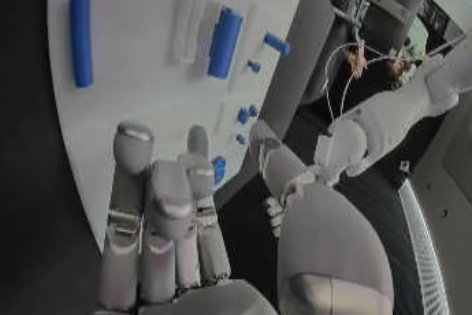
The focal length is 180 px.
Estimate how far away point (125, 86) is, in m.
0.140
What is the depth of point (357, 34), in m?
0.924
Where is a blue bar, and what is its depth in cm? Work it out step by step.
Pixel: (229, 26)
Endpoints: (215, 75), (232, 11)
Apparent size = √((232 − 215)² + (75 − 11)²) = 66 px
Real size ≈ 5.8 cm
Depth = focal length × real size ÷ apparent size = 180 × 5.8 ÷ 66 = 15.8 cm
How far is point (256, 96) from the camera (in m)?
0.360
